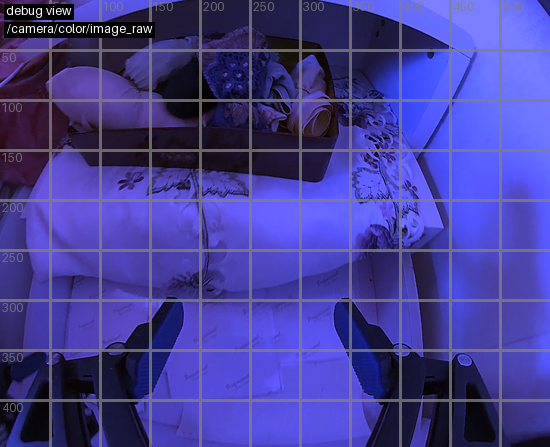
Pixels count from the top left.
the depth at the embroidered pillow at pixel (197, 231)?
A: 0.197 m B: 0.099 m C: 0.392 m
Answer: A
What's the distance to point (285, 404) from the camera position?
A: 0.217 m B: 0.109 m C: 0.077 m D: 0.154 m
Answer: A
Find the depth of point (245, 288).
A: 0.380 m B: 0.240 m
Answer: B
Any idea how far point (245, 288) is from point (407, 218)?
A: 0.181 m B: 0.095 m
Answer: A
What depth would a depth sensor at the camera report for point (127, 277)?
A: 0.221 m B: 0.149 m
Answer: A
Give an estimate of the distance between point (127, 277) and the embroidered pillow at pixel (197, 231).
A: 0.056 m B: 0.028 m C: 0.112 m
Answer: C
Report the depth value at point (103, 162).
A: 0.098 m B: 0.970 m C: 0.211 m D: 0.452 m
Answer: C
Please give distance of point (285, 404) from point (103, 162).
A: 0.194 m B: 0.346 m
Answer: B
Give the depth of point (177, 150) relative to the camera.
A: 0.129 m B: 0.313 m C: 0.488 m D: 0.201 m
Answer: D
